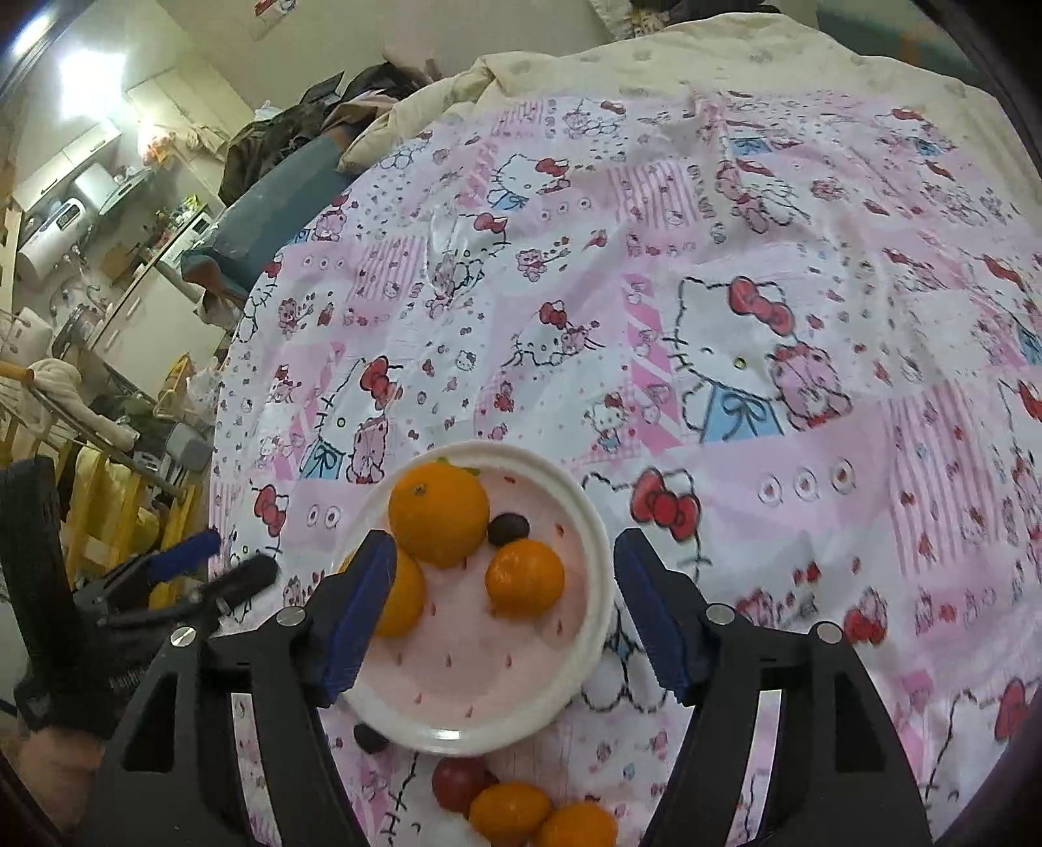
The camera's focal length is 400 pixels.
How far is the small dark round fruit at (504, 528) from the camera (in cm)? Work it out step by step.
Physical size ≈ 2.6 cm
Edges: (487, 535), (526, 521)
Apparent size = sqrt((526 - 487)^2 + (535 - 521)^2) = 41 px
Depth = focal length * physical size / apparent size = 400 * 2.6 / 41 = 25.4 cm
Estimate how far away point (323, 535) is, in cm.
29.0
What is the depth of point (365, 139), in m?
0.606
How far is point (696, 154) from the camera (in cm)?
30.6
